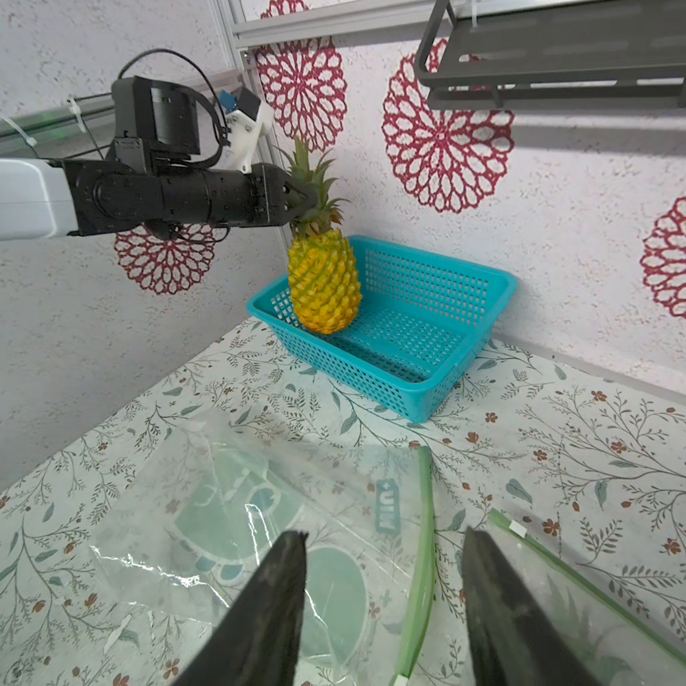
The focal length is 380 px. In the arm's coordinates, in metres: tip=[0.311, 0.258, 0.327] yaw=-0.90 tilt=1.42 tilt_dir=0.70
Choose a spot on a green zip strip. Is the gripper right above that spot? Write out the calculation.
Green zip strip: pixel (497, 518)
Where the gripper would land: below the picture
Gap right in the picture ~ 0.065 m
Gap up in the picture ~ 0.157 m
Picture right, in the arm's axes = (cos(yaw), sin(yaw)) = (cos(-0.90), sin(-0.90)) = (0.622, -0.783)
Picture up, in the arm's axes = (-sin(yaw), cos(yaw)) = (0.783, 0.622)
Move = gap right * picture right + gap up * picture up = 0.065 * (0.622, -0.783) + 0.157 * (0.783, 0.622) = (0.163, 0.047) m
New position = tip + move = (0.311, 0.258) + (0.163, 0.047) = (0.474, 0.305) m
Distance to move = sqrt(0.163**2 + 0.047**2) = 0.170 m
Lined up (within 0.02 m)? 0.170 >= 0.02, so no
